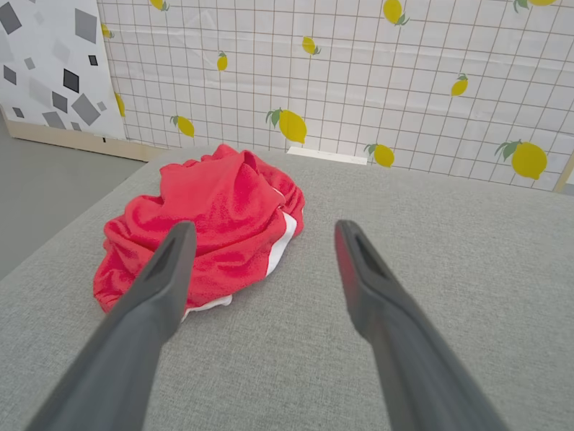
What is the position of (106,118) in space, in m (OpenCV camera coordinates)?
(-0.602, -0.327, 1.109)

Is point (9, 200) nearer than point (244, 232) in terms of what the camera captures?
No

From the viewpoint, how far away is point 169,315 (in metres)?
0.082

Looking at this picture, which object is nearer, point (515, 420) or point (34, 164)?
point (515, 420)

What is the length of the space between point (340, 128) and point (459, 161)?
311 millimetres

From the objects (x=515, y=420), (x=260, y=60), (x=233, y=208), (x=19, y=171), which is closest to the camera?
(x=515, y=420)

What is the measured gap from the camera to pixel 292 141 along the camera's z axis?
100.6cm

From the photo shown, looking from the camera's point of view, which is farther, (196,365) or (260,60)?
(260,60)

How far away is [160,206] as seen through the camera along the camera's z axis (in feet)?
0.872

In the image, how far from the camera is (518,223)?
1.224ft

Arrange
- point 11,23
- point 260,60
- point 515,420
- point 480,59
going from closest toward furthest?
1. point 515,420
2. point 480,59
3. point 260,60
4. point 11,23

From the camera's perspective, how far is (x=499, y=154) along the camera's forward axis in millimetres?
900

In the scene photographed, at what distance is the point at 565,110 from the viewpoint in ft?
2.673

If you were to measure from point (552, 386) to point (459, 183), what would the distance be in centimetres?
26.8

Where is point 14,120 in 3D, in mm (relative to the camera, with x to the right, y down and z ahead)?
(-1040, -363, 1222)

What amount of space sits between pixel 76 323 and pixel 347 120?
0.827 meters

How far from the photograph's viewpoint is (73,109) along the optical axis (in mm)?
1120

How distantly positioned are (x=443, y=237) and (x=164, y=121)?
0.953 m

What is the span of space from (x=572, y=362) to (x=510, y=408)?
0.206 feet

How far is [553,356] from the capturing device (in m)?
0.245

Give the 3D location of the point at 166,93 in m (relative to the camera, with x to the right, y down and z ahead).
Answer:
(-0.357, -0.365, 1.008)

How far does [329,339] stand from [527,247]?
0.217m

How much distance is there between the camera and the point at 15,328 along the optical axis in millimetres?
244
